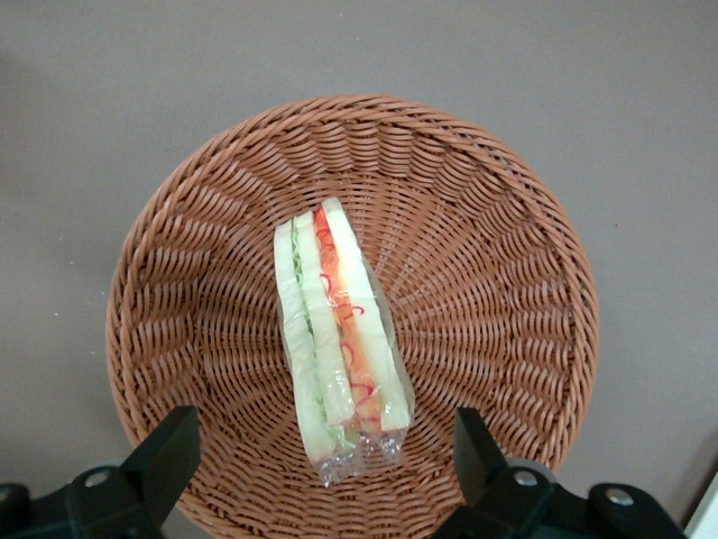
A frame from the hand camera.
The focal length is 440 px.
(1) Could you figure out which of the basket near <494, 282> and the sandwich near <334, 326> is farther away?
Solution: basket
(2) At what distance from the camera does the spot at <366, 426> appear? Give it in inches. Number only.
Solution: 7.4
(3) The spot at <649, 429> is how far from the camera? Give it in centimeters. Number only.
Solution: 33.0
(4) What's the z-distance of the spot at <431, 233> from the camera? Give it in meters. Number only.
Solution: 0.295
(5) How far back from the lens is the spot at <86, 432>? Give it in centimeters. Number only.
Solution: 31.3
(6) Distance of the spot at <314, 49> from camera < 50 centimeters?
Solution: Yes.
